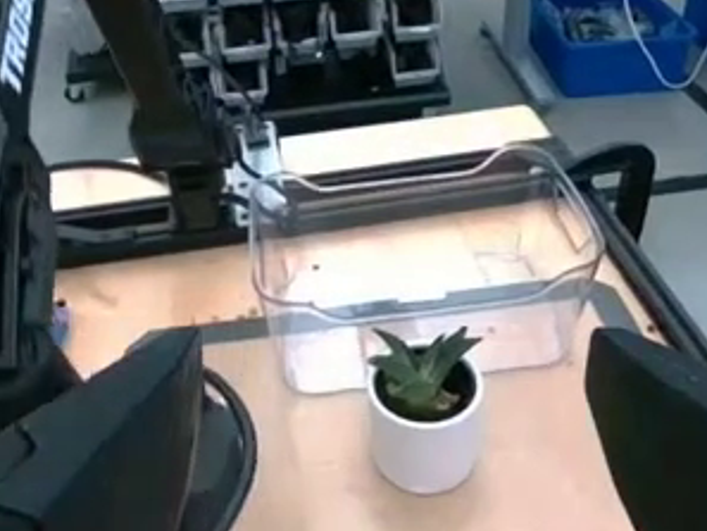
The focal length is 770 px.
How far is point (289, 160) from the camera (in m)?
0.86
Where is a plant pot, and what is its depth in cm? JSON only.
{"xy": [427, 451], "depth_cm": 48.9}
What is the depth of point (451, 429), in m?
0.48
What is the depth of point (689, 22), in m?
2.65
